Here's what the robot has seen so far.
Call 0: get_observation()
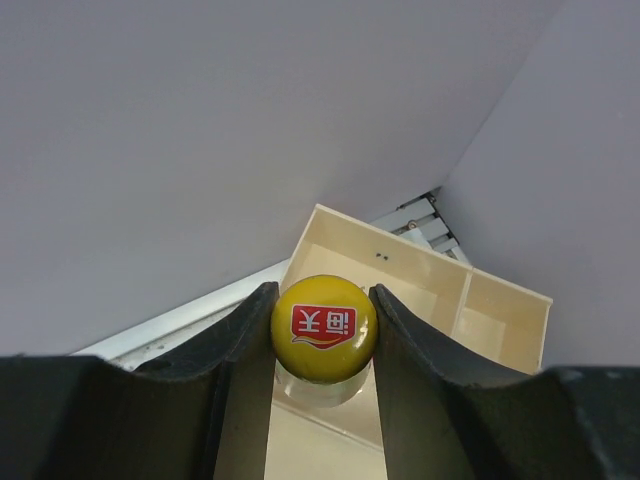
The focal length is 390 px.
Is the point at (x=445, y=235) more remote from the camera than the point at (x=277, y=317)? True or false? True.
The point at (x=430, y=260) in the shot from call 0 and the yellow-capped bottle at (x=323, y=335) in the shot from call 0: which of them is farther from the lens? point at (x=430, y=260) in the shot from call 0
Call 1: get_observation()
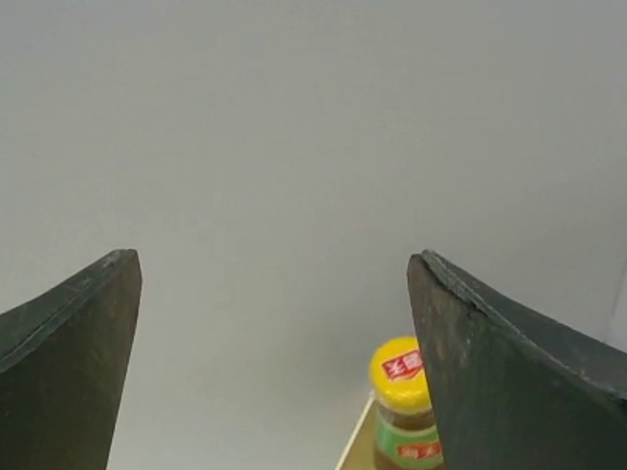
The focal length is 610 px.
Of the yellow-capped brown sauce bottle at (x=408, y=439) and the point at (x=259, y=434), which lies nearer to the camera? yellow-capped brown sauce bottle at (x=408, y=439)
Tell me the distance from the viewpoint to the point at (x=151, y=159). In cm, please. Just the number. 21.9
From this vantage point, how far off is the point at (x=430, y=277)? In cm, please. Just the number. 13.3
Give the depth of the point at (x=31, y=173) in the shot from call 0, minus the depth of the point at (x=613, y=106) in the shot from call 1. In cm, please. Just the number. -12.8
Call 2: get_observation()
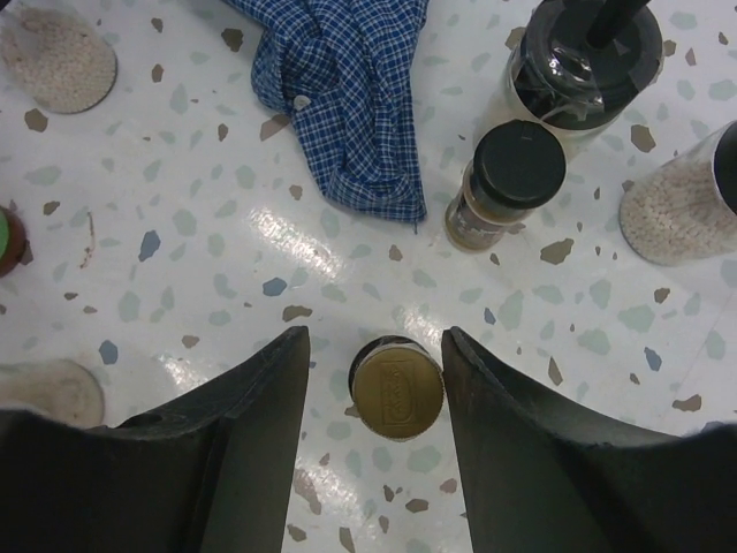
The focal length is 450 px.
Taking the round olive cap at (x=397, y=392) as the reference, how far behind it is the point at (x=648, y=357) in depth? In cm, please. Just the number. 15.2
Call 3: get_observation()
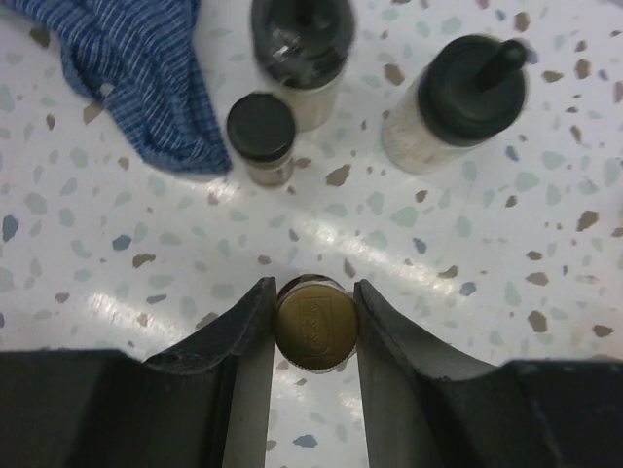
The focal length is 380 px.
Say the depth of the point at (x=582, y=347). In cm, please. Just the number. 34.0
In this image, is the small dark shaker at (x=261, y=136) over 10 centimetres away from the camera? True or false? True.
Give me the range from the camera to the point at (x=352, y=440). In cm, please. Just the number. 32.2
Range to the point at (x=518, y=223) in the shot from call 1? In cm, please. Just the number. 33.8
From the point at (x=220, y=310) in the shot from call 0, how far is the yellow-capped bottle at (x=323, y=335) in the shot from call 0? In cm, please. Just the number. 30.0
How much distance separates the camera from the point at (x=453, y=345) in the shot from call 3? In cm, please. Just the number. 33.1
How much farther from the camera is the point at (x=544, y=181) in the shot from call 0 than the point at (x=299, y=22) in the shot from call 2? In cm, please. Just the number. 8.3
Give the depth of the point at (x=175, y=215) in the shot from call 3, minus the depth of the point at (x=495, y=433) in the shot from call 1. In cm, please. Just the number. 22.0
